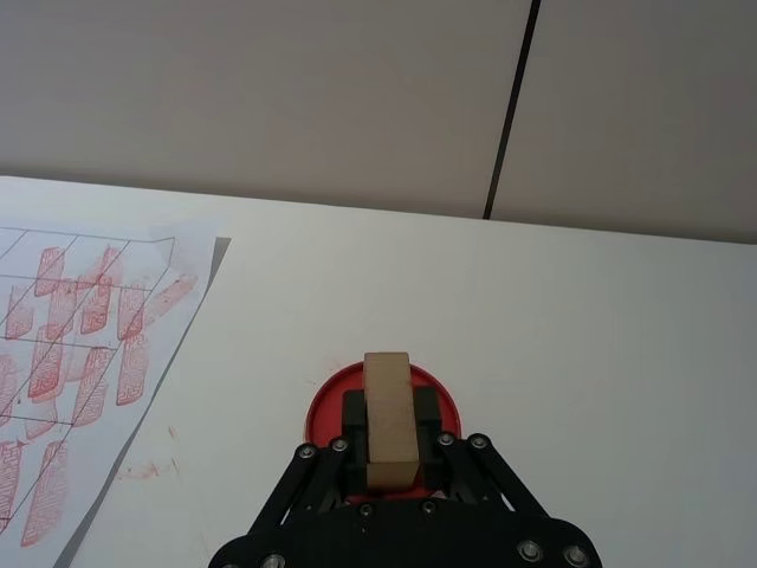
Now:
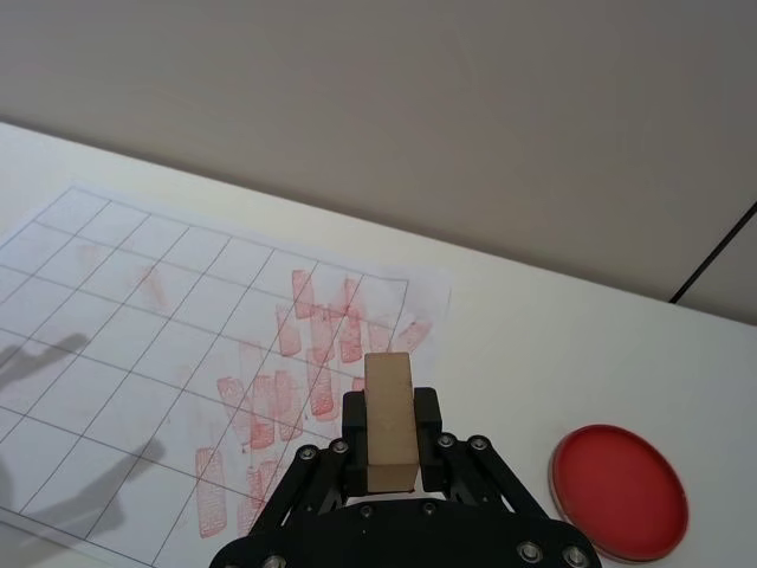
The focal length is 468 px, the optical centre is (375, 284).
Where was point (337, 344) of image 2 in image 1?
[78, 316]
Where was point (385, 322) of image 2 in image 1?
[142, 284]
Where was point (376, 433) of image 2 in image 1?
moved
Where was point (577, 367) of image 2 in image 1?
[362, 297]
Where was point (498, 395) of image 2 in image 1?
[264, 341]
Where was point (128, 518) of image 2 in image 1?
out of view
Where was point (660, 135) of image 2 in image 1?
[376, 16]
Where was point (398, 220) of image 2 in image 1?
[176, 181]
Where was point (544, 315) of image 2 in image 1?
[330, 250]
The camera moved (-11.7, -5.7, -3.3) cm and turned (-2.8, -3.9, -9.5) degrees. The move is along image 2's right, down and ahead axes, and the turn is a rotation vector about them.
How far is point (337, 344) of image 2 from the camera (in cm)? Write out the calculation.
Match in image 1: (78, 316)
Lens distortion: small
Without the rotation = (78, 316) rotated by (2.8, 3.9, 9.5) degrees = (121, 247)
Parallax in x = 121 - 337 = -216 px
Pixels from centre = 121 - 375 = -254 px
Depth = (focal length * move right - pixels from centre * move ahead) / parallax = (468 * (-11.7) - (-254) * (-3.3)) / (-216) = (-5475.6 - 838.2) / (-216) = -6313.8 / (-216) = 29.2 cm
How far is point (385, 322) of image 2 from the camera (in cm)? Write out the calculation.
Match in image 1: (142, 284)
Lens distortion: small
Without the rotation = (142, 284) rotated by (2.8, 3.9, 9.5) degrees = (185, 227)
Parallax in x = 185 - 385 = -200 px
Pixels from centre = 185 - 375 = -190 px
Depth = (focal length * move right - pixels from centre * move ahead) / parallax = (468 * (-11.7) - (-190) * (-3.3)) / (-200) = (-5475.6 - 627) / (-200) = -6102.6 / (-200) = 30.5 cm
